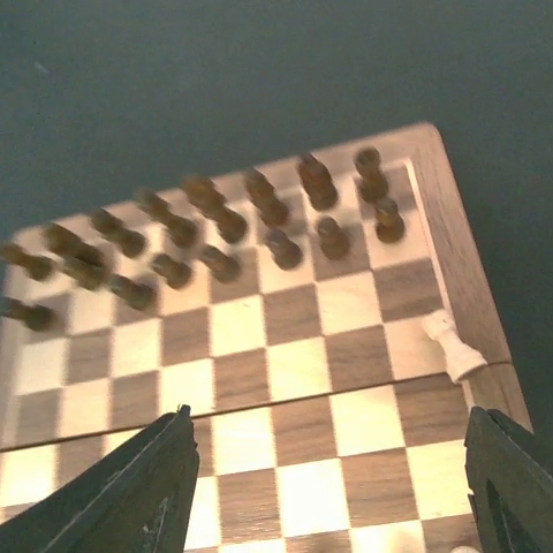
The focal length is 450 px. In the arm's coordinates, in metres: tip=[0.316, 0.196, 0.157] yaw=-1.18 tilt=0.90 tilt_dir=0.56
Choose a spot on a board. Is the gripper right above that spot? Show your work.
Board: at (311, 336)
Spot straight below the gripper: (386, 459)
Offset right in the picture ≈ -0.034 m
Offset up in the picture ≈ 0.058 m
Picture right, in the arm's axes = (cos(yaw), sin(yaw)) = (cos(-1.18), sin(-1.18)) = (0.381, -0.925)
Picture up, in the arm's axes = (-sin(yaw), cos(yaw)) = (0.925, 0.381)
Move = offset right × picture right + offset up × picture up = -0.034 × (0.381, -0.925) + 0.058 × (0.925, 0.381) = (0.041, 0.054) m
New position = tip + move = (0.316, 0.196) + (0.041, 0.054) = (0.357, 0.250) m
Distance to move = √(0.041² + 0.054²) = 0.068 m
Lined up (within 0.02 m)? 0.068 ≥ 0.02, so no
